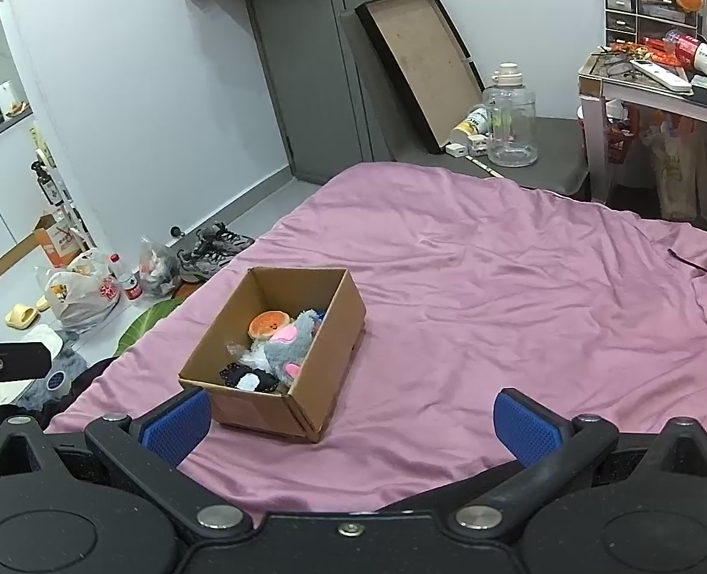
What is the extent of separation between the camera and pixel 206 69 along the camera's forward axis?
1487 mm

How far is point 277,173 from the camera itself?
1.94 meters

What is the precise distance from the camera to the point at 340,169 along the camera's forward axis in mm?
1799

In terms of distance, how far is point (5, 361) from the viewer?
0.15 meters

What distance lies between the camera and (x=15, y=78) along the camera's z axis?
1.80 metres

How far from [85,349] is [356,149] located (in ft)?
4.17

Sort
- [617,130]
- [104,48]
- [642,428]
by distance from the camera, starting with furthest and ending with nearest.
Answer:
[104,48], [617,130], [642,428]

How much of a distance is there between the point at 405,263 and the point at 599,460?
0.59m

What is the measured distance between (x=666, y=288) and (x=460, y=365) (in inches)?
12.84

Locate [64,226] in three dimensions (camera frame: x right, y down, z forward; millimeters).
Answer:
(-1294, -270, 1656)

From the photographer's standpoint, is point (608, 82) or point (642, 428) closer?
point (642, 428)

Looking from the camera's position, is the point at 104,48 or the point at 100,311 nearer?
the point at 104,48

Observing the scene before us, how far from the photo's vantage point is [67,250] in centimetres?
168.9

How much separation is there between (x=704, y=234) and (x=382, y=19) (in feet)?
2.70

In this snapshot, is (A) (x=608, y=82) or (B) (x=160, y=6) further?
(B) (x=160, y=6)

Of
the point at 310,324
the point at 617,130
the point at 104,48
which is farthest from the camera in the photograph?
the point at 104,48

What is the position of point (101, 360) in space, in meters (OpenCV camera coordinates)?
(-0.778, 0.230, 1.196)

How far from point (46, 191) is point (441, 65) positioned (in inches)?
60.07

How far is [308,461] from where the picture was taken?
442 mm

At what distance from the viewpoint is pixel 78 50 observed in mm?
1084

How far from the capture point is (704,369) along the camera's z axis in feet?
1.27

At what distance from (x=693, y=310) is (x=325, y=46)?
1438mm

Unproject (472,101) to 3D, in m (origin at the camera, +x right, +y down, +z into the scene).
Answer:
(0.329, -0.514, 1.116)
